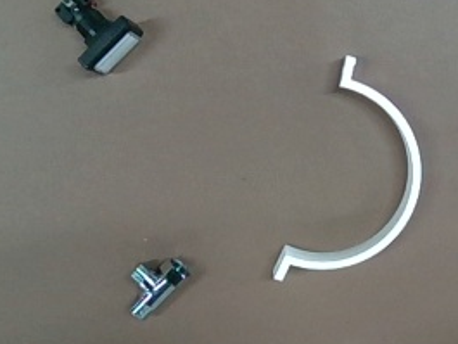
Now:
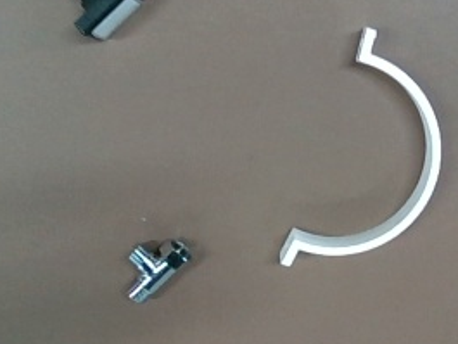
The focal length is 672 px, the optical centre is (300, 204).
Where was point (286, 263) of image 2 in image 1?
[279, 278]
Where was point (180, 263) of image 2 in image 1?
[179, 280]
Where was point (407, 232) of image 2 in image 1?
[392, 246]
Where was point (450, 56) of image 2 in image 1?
[426, 80]
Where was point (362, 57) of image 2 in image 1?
[344, 83]
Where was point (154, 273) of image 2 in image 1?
[155, 291]
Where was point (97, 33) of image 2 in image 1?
[99, 68]
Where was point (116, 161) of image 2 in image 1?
[118, 186]
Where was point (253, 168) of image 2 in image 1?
[246, 189]
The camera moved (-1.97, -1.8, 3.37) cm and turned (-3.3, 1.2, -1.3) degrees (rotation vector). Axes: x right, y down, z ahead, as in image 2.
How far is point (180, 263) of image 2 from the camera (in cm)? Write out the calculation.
In image 1: (179, 280)
Lens distortion: small
Corrected for the turn = (179, 280) rotated by (3.3, -1.2, 1.3) degrees = (164, 238)
Shift in y = 238 - 263 = -25 px
Pixels from centre = 238 - 204 = 34 px
Depth = (focal length * move down - pixels from centre * move ahead) / shift = (672 * (-1.8) - 34 * 3.37) / (-25) = (-1209.6 - 114.58) / (-25) = -1324.18 / (-25) = 53.0 cm
